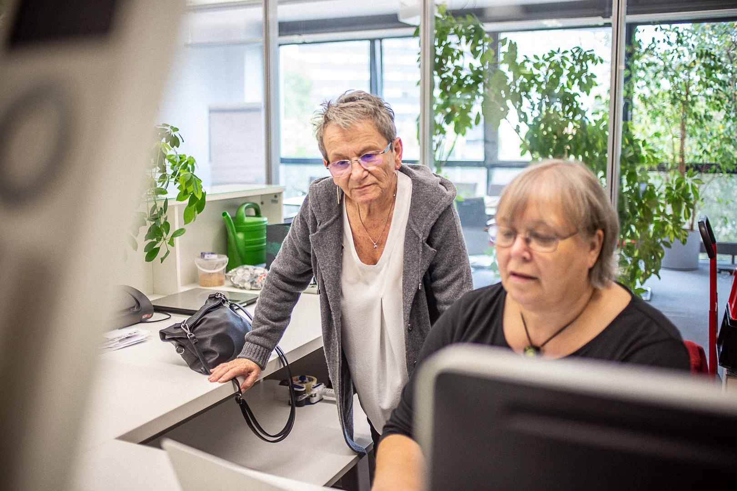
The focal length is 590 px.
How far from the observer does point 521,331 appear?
1078 millimetres

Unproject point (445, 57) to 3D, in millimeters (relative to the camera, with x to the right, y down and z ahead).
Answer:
(484, -1181, 3725)

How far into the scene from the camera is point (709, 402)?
0.90 feet

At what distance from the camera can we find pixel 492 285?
1188 mm

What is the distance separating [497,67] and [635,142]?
913 mm

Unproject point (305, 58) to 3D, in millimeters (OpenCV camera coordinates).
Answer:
(-472, -1391, 4406)

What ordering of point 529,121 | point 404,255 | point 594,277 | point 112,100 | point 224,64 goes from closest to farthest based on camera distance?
point 112,100 → point 594,277 → point 404,255 → point 529,121 → point 224,64

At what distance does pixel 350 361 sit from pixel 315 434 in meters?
0.36

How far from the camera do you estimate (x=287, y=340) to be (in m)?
1.87

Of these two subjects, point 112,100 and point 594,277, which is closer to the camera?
point 112,100

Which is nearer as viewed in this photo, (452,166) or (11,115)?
(11,115)

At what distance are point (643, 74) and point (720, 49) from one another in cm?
41

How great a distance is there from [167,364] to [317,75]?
3.20 meters

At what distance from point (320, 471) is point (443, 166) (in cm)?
256

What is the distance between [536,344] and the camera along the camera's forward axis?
1.05 m

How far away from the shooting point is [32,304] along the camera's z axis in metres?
0.28

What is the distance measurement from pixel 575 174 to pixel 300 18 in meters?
3.82

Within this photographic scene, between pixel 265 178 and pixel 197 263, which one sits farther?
pixel 265 178

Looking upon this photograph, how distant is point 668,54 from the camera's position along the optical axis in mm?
3314

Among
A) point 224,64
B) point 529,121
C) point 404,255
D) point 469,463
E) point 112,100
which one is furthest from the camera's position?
point 224,64

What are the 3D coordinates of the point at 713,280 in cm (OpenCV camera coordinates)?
(150, 15, 258)

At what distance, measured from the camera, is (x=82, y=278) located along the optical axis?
0.28 metres

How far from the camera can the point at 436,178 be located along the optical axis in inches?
65.4
